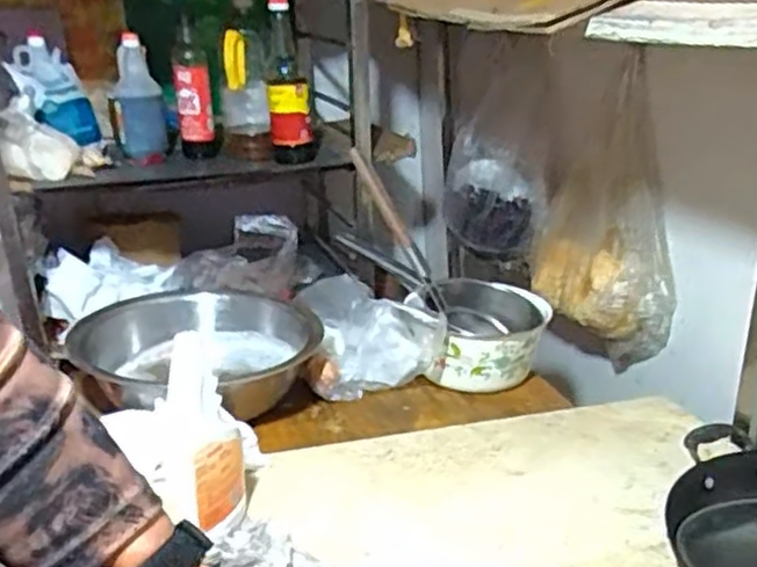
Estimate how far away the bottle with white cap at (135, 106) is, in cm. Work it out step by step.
Edges: (127, 31), (145, 165)
Actual span ~ 24.9 cm
Apparent span = sqrt((145 - 127)**2 + (165 - 31)**2) = 135 px
Focal length ~ 790 px
Depth = focal length * actual span / apparent span = 790 * 24.9 / 135 = 145.7 cm
